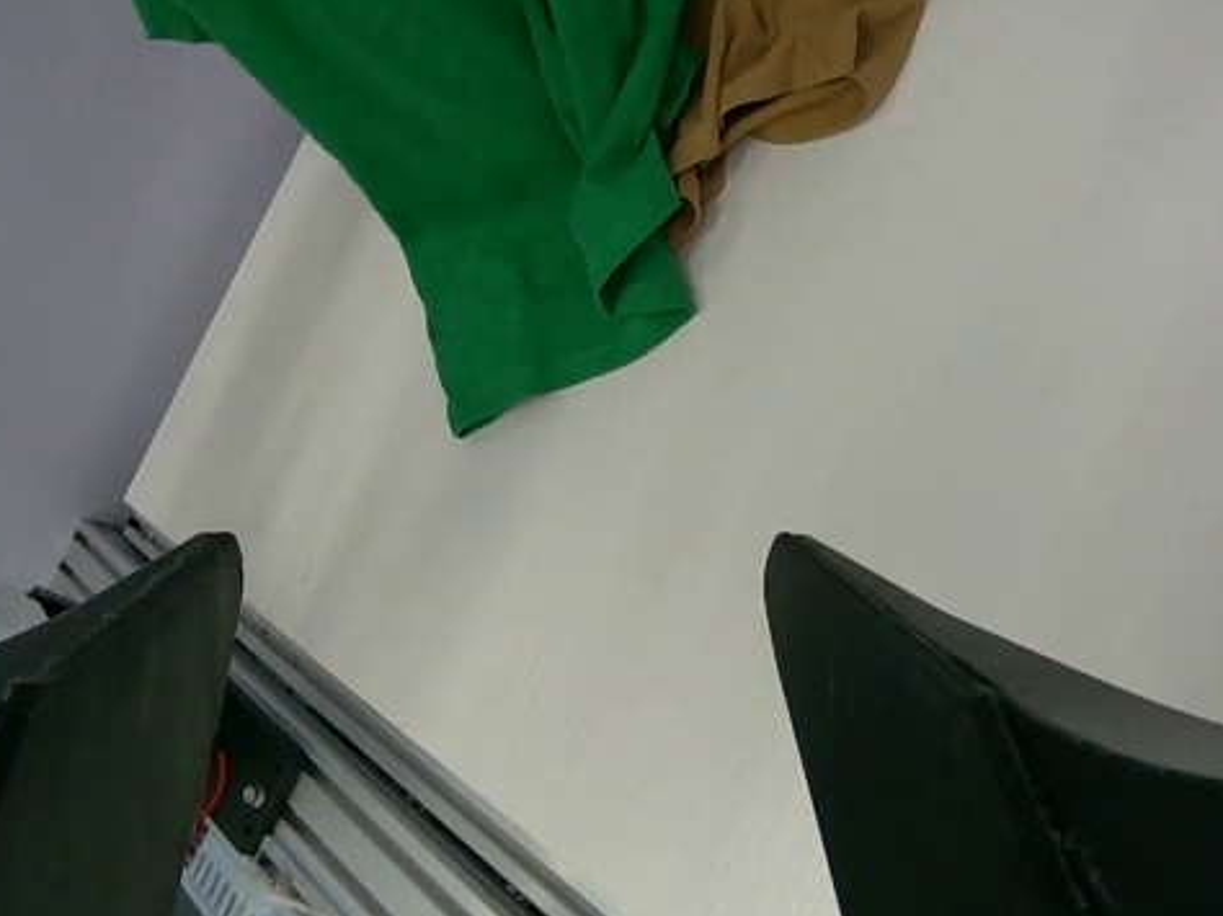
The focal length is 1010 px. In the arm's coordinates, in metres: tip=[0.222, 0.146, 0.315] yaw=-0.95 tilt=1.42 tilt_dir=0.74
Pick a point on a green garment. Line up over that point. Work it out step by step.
Green garment: at (460, 19)
Going straight down, the gripper lands at: (1047, 797)
Offset right in the image ~ -0.152 m
Offset up in the image ~ 0.383 m
Image right, in the arm's axes = (cos(yaw), sin(yaw)) = (cos(-0.95), sin(-0.95)) = (0.582, -0.813)
Image up, in the arm's axes = (-sin(yaw), cos(yaw)) = (0.813, 0.582)
Move = offset right * image right + offset up * image up = -0.152 * (0.582, -0.813) + 0.383 * (0.813, 0.582) = (0.223, 0.346) m
Goal = tip + move = (0.222, 0.146) + (0.223, 0.346) = (0.445, 0.492) m
Length of the move = sqrt(0.223**2 + 0.346**2) = 0.412 m
Lined up already (within 0.02 m)? 0.412 >= 0.02, so no
